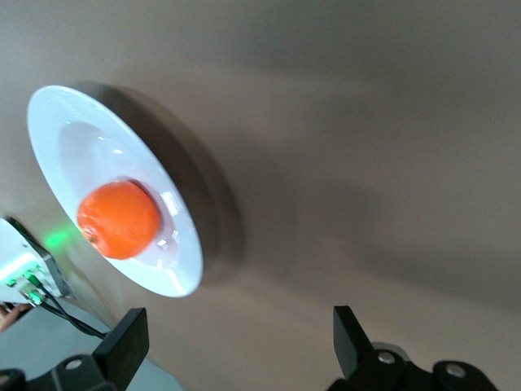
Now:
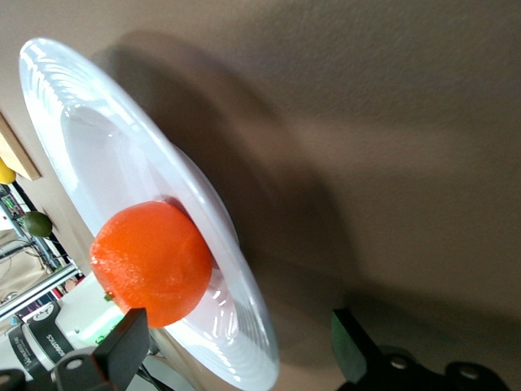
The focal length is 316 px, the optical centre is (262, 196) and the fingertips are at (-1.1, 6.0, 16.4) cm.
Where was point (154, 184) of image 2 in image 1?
[121, 171]
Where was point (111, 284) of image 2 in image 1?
[100, 233]
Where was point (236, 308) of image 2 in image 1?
[177, 250]
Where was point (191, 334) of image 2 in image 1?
[137, 268]
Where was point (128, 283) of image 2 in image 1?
[112, 232]
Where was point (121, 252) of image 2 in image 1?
[108, 213]
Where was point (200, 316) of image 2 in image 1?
[148, 258]
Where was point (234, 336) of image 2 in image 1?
[173, 267]
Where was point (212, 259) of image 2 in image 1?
[161, 221]
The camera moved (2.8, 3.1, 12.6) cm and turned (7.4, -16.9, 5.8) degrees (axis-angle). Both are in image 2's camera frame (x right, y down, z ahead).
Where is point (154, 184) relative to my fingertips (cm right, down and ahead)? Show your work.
Match in image 1: (121, 171)
Lens distortion: small
With the camera's turn undone = (121, 171) rotated by (-7.4, 16.9, -5.8) degrees = (223, 221)
Parallax in x = 223 - 154 = 69 px
Pixels from centre = 223 - 262 = -39 px
Depth = (focal length · move right - pixels from centre · move ahead) / parallax = (316 · 2.8 - (-39) · 12.6) / 69 = (884.8 - (-491.4)) / 69 = 1376.2 / 69 = 19.9 cm
Right of the camera = (x - centre x) · depth / focal length = (154 - 262) · 19.9 / 316 = -6.8 cm
Down from the camera = (y - centre y) · depth / focal length = (184 - 196) · 19.9 / 316 = -0.8 cm
From the fingertips = (right, down, depth) - fingertips = (-6.8, -0.8, 19.9) - (-1.1, 6.0, 16.4) = (-5.7, -6.8, 3.5) cm
Between the fingers? no
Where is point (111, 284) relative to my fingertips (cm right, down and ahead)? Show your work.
Match in image 1: (100, 233)
Lens distortion: small
With the camera's turn undone = (100, 233) rotated by (-7.4, 16.9, -5.8) degrees = (208, 281)
Parallax in x = 208 - 111 = 97 px
Pixels from centre = 208 - 262 = -54 px
Depth = (focal length · move right - pixels from centre · move ahead) / parallax = (316 · 2.8 - (-54) · 12.6) / 97 = (884.8 - (-680.4)) / 97 = 1565.2 / 97 = 16.1 cm
Right of the camera = (x - centre x) · depth / focal length = (111 - 262) · 16.1 / 316 = -7.7 cm
Down from the camera = (y - centre y) · depth / focal length = (284 - 196) · 16.1 / 316 = 4.5 cm
From the fingertips = (right, down, depth) - fingertips = (-7.7, 4.5, 16.1) - (-1.1, 6.0, 16.4) = (-6.6, -1.5, -0.3) cm
Between the fingers? no
